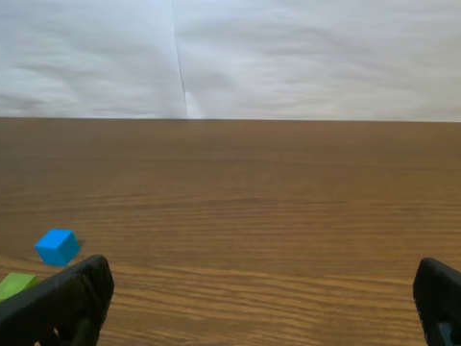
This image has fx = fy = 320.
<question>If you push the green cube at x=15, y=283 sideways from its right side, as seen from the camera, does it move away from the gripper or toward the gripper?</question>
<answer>Away from the gripper.</answer>
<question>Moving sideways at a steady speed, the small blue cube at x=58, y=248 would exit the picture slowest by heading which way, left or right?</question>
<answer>Right.</answer>
